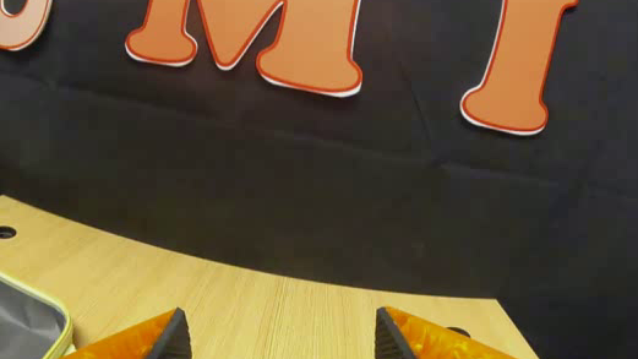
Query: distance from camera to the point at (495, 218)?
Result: 59 cm from the camera.
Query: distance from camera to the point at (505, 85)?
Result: 50 cm from the camera.
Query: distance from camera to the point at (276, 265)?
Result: 66 cm from the camera.
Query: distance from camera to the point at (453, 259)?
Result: 64 cm from the camera.
